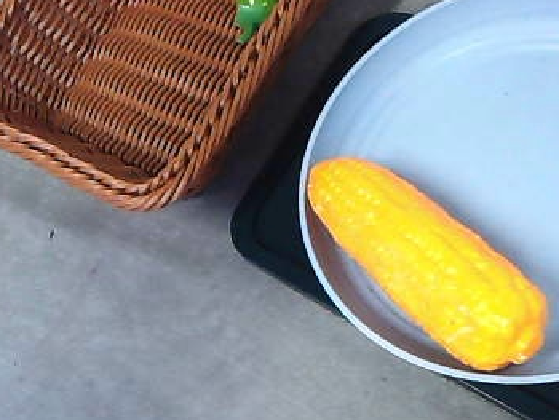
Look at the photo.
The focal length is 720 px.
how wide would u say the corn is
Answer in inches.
1.8 inches
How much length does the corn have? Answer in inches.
5.1 inches
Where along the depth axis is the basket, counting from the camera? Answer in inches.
16.1 inches
